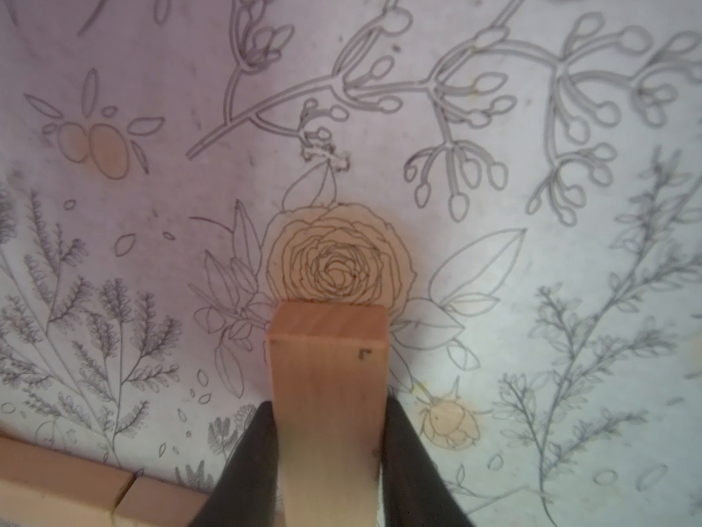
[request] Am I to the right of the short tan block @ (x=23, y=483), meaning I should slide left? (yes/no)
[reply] yes
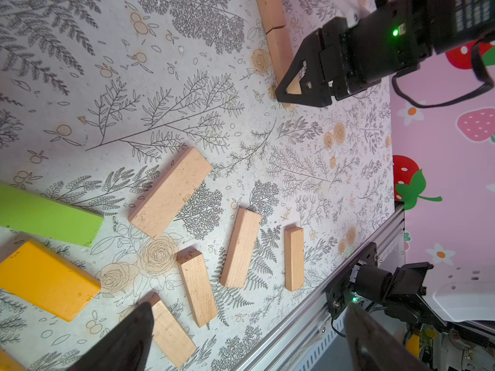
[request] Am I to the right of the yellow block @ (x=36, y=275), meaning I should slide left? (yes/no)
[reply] yes
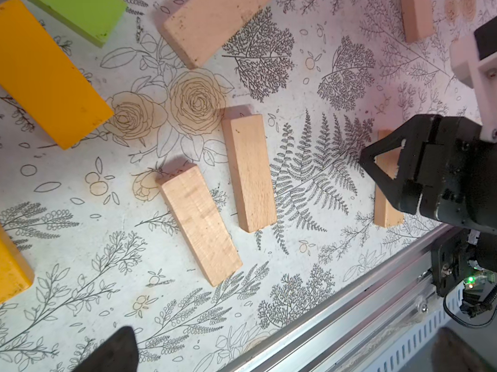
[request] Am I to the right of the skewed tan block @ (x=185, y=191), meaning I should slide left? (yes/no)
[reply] yes
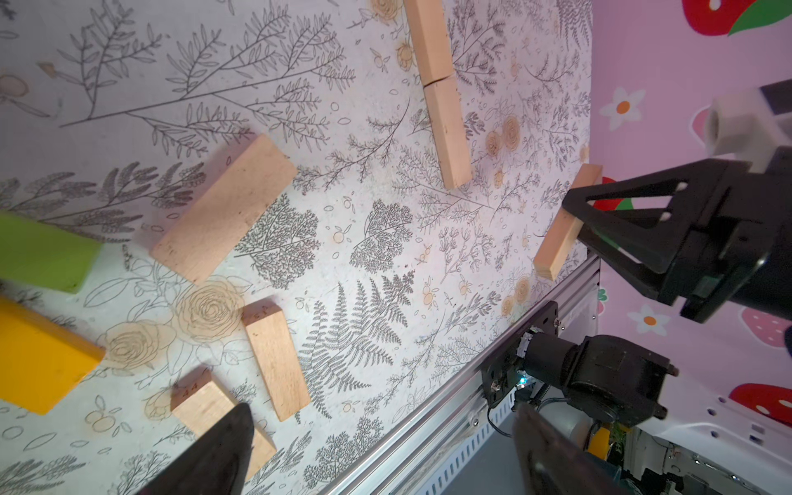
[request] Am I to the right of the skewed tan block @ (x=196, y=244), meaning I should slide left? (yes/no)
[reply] yes
